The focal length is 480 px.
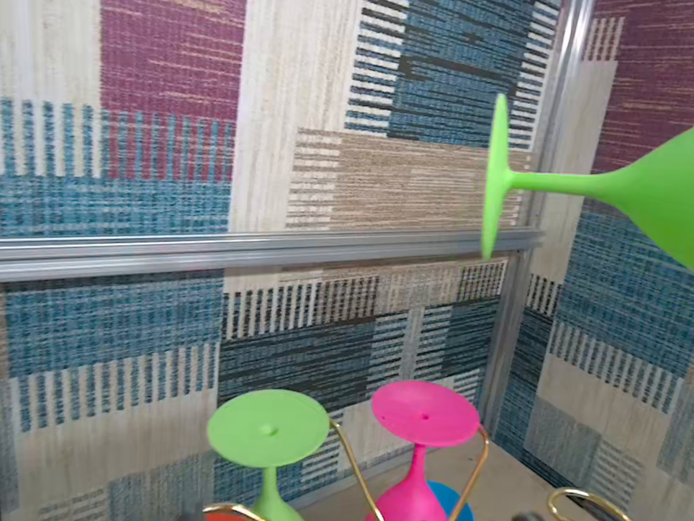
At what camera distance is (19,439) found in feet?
1.663

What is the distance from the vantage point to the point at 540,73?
794mm

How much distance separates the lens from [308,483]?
764 millimetres

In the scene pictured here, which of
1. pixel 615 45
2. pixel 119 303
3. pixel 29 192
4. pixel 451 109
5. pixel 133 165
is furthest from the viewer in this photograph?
pixel 615 45

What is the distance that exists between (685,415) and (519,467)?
278mm

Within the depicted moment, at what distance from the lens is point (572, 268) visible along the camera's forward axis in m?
0.831

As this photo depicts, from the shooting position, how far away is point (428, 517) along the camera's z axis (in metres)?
0.341

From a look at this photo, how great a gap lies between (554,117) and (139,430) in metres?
0.773

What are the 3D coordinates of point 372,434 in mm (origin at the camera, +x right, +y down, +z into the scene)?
(44, 277, 824)

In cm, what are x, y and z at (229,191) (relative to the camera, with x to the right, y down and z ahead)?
(-13.2, -7.3, 55.1)

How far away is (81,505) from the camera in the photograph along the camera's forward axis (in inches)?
22.11

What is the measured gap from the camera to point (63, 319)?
498 mm

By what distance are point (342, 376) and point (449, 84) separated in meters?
0.434

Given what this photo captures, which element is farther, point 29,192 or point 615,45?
point 615,45

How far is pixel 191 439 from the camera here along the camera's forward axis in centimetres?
62.4

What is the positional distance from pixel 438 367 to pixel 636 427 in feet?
1.075

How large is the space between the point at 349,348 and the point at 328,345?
1.64 inches

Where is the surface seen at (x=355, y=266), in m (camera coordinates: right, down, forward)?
(0.013, 0.009, 0.701)

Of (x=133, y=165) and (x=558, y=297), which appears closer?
(x=133, y=165)

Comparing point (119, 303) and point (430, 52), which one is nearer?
point (119, 303)

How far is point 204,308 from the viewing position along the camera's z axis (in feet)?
1.910

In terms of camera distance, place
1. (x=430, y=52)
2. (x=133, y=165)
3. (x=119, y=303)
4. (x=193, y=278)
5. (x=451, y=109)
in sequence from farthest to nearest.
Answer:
(x=451, y=109)
(x=430, y=52)
(x=193, y=278)
(x=119, y=303)
(x=133, y=165)

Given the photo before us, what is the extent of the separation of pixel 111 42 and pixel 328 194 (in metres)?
0.284
